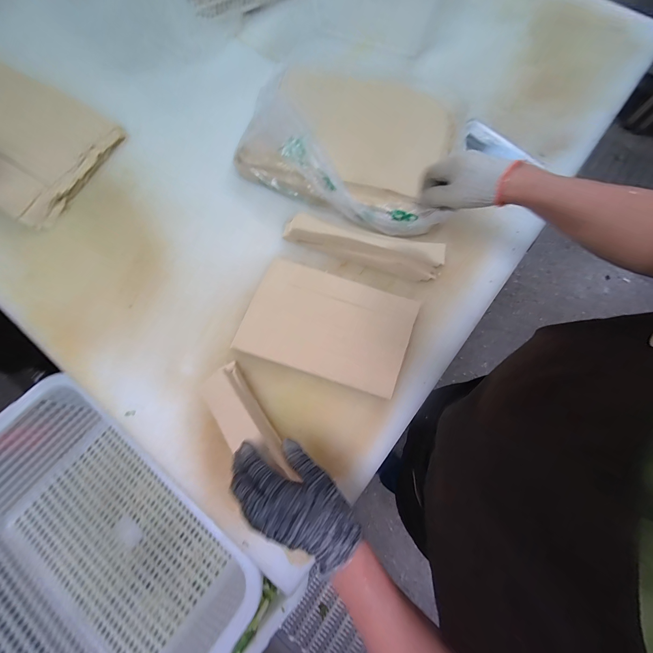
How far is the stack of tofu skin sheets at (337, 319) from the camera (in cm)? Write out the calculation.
Opposite edges: (249, 304), (405, 354)
True size ~ 28.6 cm
Size in the image = sqrt((405 - 249)**2 + (354 - 304)**2) = 164 px
Focal length ~ 290 px
Depth = focal length * true size / size in the image = 290 * 28.6 / 164 = 50.6 cm
